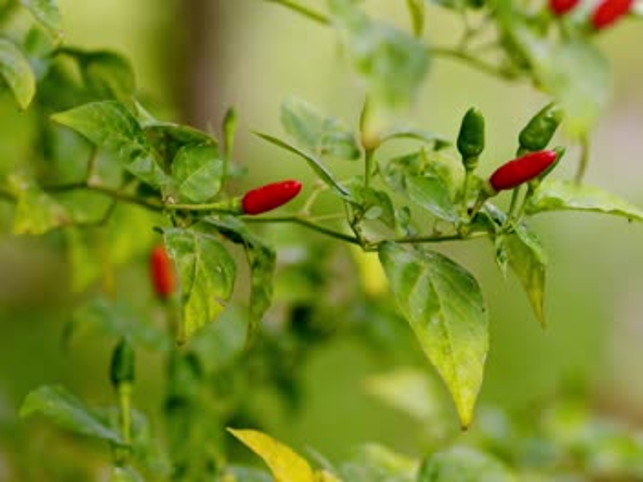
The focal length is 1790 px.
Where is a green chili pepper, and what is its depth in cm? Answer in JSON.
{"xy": [472, 139], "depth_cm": 49.3}
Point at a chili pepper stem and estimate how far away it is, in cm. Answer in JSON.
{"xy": [125, 411], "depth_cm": 55.6}
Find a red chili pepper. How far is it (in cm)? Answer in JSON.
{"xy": [523, 170], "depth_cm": 48.1}
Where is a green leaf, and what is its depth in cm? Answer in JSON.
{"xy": [442, 318], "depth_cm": 47.5}
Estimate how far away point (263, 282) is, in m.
0.499
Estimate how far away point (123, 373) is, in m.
0.563
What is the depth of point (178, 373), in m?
0.630
